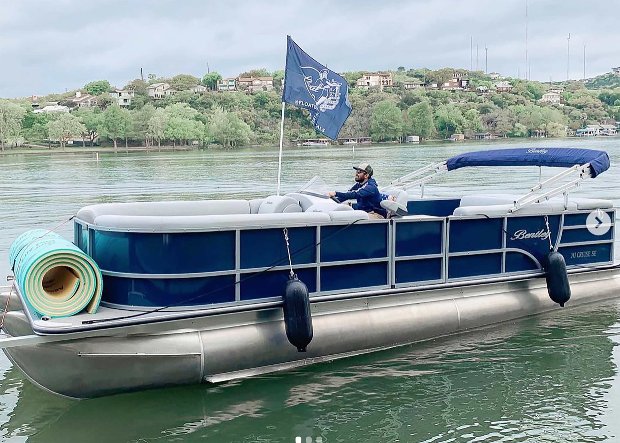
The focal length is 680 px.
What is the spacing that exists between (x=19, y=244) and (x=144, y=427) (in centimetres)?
269

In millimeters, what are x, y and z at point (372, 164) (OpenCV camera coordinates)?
(5175, -4708, 55594)

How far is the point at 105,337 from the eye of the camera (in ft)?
21.4

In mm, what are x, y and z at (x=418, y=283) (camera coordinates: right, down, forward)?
(1351, 773, 8406)

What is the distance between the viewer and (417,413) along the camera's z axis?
22.3ft

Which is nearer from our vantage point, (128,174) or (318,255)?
(318,255)

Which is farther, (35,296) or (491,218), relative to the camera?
(491,218)

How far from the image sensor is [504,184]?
106 ft

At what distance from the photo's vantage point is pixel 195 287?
7070 millimetres

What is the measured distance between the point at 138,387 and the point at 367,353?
2.75 metres

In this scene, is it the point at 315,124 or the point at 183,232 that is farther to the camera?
the point at 315,124

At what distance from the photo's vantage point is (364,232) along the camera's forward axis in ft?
26.1

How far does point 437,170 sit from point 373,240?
3520 millimetres

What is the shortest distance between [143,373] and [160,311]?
630 mm

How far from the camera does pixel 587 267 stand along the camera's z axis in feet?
32.5

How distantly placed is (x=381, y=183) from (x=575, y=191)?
1052cm

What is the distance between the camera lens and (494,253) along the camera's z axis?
897 centimetres

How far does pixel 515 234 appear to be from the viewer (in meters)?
9.12

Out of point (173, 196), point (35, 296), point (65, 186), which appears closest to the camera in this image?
point (35, 296)

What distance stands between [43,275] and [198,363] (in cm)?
175

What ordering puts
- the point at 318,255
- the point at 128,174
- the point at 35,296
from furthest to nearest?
1. the point at 128,174
2. the point at 318,255
3. the point at 35,296

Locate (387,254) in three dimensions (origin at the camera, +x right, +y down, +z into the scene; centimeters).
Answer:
(93, 39, 812)

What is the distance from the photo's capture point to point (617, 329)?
9359mm
